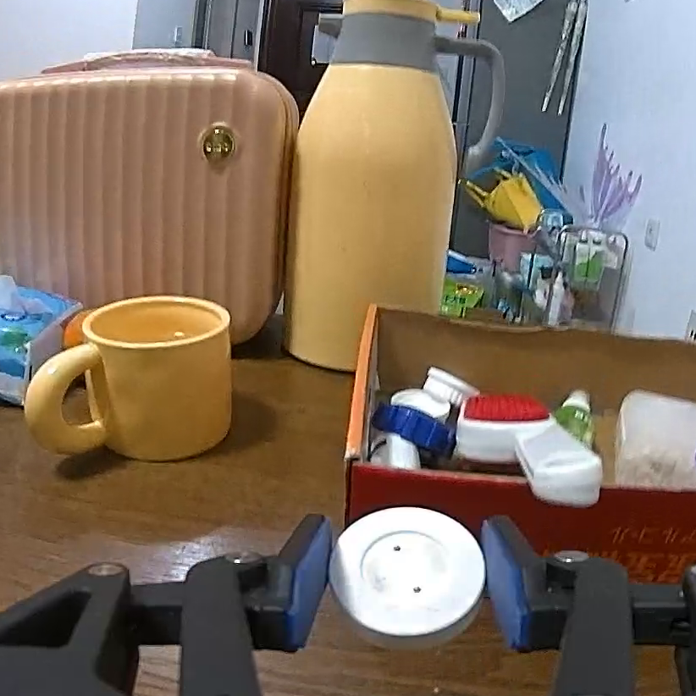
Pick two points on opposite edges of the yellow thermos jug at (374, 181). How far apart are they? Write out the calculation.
True size ≈ 13.3 cm
Edge pixels: (294, 166), (452, 197)
Size in pixels = √((452 - 294)² + (197 - 166)²) = 161 px
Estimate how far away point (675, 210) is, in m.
1.71
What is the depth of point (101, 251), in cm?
47.8
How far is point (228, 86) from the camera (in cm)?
43.6
